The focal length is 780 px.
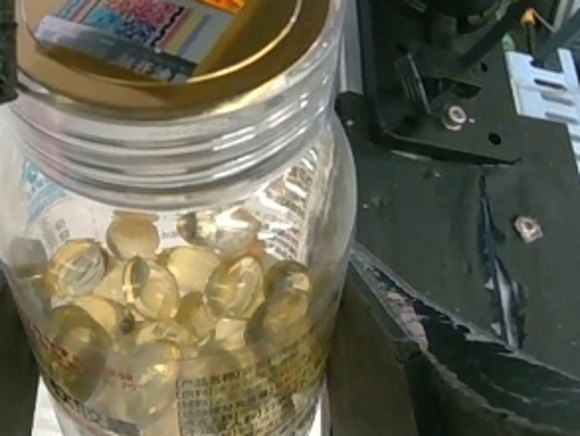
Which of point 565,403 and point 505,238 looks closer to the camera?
point 565,403

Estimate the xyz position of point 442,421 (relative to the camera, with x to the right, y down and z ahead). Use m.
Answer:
(0.014, 0.019, 0.078)

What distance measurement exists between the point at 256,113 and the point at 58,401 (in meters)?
0.066

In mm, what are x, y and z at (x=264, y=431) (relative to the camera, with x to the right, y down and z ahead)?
(-4, 33, 125)

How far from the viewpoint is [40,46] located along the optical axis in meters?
0.074

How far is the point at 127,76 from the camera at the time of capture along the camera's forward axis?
0.073m

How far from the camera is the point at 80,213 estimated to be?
0.283 feet

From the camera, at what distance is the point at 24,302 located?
100 mm

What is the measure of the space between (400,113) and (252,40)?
0.262 meters

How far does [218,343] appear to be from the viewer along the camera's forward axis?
3.94 inches

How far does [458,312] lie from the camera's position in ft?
1.006

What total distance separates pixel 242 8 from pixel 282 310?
0.041 meters

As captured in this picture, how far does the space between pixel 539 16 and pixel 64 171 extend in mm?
378

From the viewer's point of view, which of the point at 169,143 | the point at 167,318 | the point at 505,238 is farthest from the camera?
the point at 505,238

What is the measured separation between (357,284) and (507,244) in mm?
223

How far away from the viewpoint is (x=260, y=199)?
0.292ft

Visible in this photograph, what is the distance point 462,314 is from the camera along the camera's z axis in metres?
0.307

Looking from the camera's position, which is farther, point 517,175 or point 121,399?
point 517,175

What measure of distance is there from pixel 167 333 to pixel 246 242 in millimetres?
16

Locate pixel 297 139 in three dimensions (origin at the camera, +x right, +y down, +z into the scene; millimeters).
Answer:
(1, -9, 85)

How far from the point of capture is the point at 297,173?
0.304 ft

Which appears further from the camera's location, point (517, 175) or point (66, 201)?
point (517, 175)

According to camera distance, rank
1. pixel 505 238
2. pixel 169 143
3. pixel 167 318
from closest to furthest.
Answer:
1. pixel 169 143
2. pixel 167 318
3. pixel 505 238
